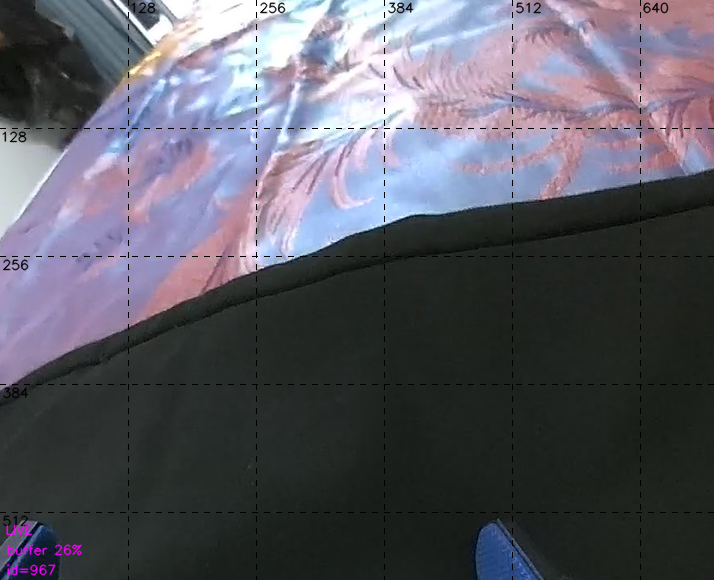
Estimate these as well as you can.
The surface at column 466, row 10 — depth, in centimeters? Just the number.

33

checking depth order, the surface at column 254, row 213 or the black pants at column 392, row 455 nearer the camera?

black pants at column 392, row 455

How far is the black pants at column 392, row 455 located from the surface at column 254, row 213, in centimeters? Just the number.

17

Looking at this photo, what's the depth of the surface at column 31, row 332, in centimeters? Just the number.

30

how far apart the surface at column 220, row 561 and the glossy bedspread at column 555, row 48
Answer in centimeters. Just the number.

29

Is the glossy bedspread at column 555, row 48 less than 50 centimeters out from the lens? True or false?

true

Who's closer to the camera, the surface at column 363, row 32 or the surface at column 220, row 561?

surface at column 220, row 561

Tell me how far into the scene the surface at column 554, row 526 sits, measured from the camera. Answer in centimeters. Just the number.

10

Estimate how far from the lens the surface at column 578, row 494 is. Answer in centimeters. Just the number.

10

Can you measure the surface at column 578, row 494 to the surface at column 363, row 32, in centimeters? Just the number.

38

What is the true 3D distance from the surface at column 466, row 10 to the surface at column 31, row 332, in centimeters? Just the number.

40

